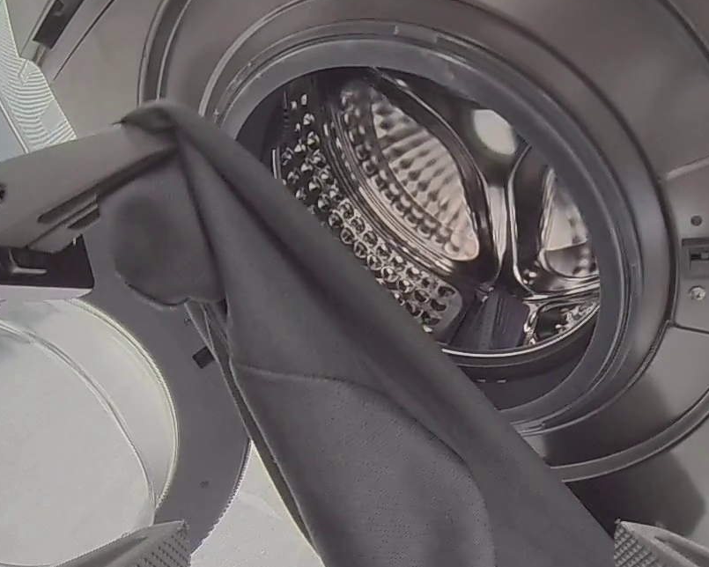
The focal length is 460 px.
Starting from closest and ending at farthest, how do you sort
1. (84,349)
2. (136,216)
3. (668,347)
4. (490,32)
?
(136,216)
(490,32)
(668,347)
(84,349)

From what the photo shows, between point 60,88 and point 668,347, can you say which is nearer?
point 668,347

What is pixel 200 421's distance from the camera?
16.94 inches

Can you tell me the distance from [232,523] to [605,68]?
0.888 meters

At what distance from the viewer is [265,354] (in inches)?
5.32

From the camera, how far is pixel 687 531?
0.982 ft

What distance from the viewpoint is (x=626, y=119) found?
0.586ft

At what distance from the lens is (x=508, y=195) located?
537mm

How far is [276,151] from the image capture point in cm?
39.4

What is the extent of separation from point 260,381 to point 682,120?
0.197 meters

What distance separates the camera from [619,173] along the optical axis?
194mm

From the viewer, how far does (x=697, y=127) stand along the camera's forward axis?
6.24 inches

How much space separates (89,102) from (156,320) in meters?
0.205

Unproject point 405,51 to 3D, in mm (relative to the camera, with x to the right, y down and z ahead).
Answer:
(24, -114, 210)

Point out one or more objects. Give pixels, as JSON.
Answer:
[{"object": "garment", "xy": [372, 452]}]

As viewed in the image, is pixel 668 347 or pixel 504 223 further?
pixel 504 223

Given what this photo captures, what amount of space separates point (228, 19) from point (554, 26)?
0.189m

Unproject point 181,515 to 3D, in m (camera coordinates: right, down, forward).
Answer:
(-0.175, 0.228, 0.412)
